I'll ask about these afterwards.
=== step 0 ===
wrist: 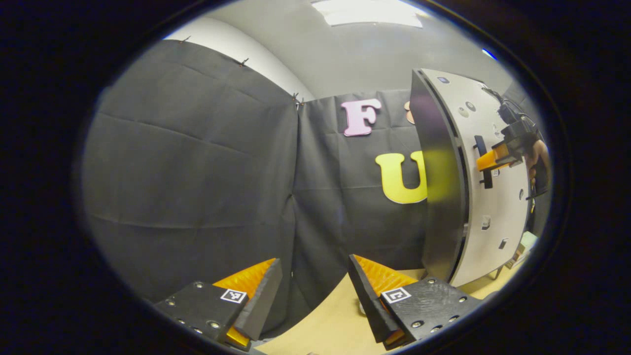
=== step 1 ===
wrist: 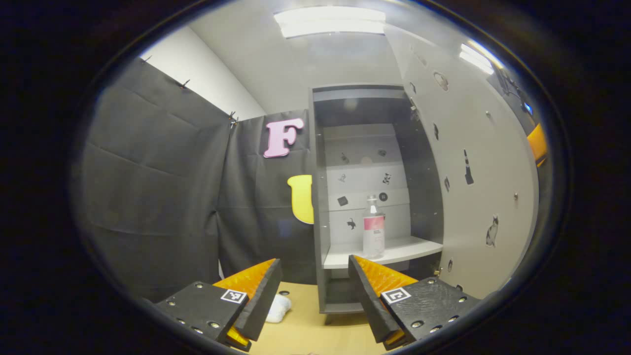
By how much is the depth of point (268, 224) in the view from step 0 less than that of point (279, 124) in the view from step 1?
34.5cm

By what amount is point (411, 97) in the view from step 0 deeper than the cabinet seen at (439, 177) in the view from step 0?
11.8cm

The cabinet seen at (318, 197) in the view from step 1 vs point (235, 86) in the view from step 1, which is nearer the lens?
the cabinet seen at (318, 197) in the view from step 1

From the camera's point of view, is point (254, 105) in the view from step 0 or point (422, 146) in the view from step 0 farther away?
point (254, 105) in the view from step 0

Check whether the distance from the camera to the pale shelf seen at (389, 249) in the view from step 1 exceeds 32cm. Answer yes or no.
yes

